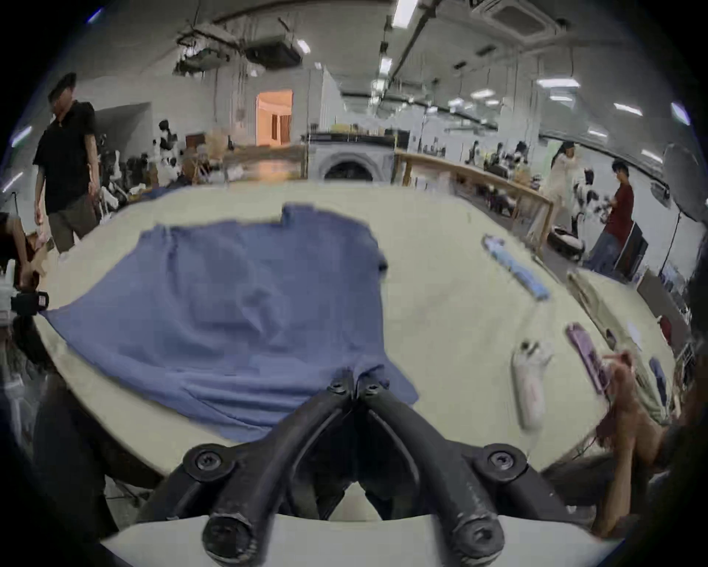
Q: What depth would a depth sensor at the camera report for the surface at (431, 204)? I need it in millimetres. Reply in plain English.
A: The estimated depth of the surface at (431, 204) from the camera is 763 millimetres.
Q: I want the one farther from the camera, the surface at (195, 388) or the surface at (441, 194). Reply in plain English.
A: Measured from the camera, the farther of the surface at (195, 388) and the surface at (441, 194) is the surface at (441, 194).
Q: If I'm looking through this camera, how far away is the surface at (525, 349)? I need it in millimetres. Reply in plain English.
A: The surface at (525, 349) has a depth from the camera of 209 millimetres.
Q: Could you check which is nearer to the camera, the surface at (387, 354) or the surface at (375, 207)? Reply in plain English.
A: Depth-wise, of the surface at (387, 354) and the surface at (375, 207), the nearer is the surface at (387, 354).
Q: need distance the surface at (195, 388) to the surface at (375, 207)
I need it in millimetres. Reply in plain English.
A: The distance separating the surface at (195, 388) and the surface at (375, 207) is roughly 644 millimetres.
